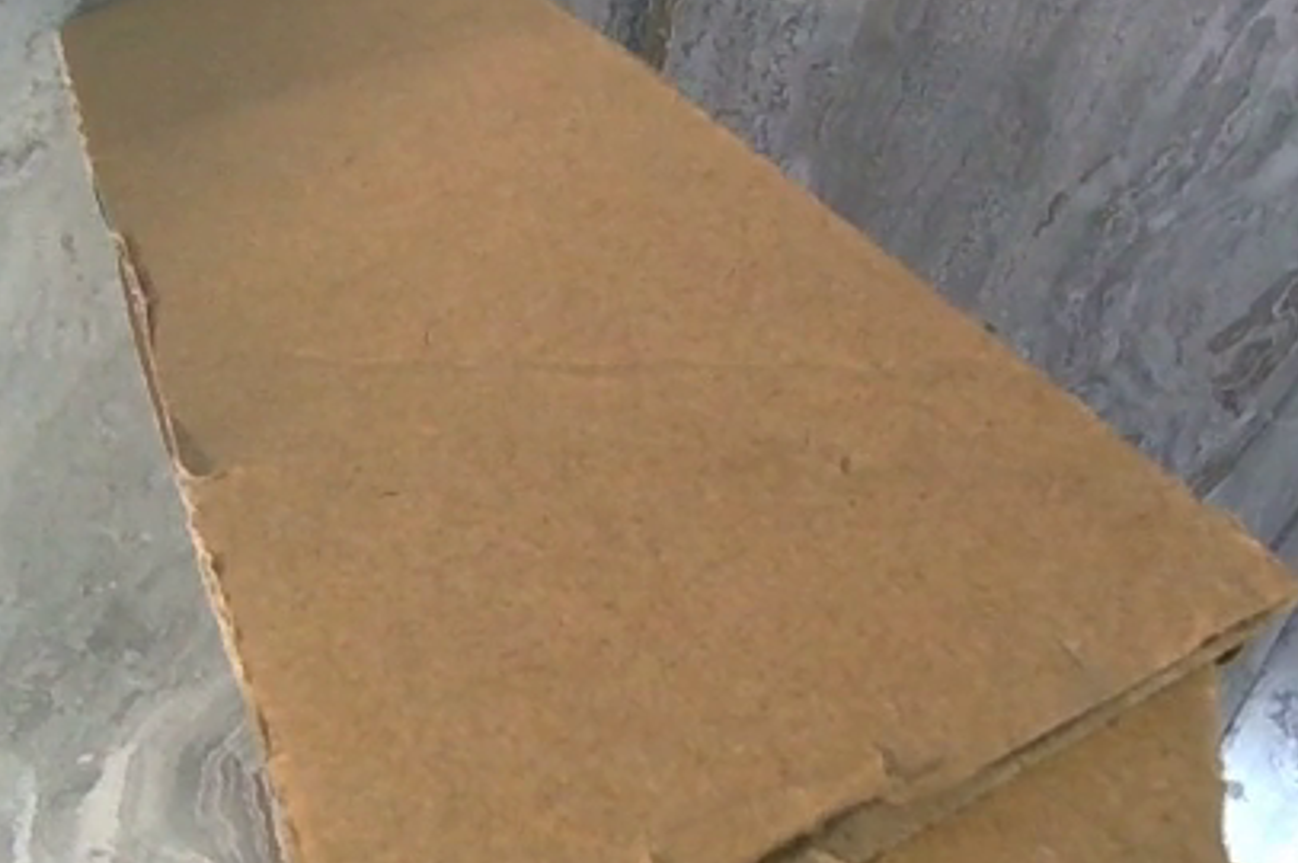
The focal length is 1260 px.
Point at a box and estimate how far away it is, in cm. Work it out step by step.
Pixel: (637, 525)
Edge pixels: (259, 724), (1161, 471)
Size in the image = sqrt((1161 - 259)^2 + (724 - 471)^2) = 937 px
Actual size ≈ 5.9 cm
Depth = focal length * actual size / size in the image = 1260 * 5.9 / 937 = 7.9 cm
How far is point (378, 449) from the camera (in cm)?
9.0
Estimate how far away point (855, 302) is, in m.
0.10
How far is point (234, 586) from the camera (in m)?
0.08
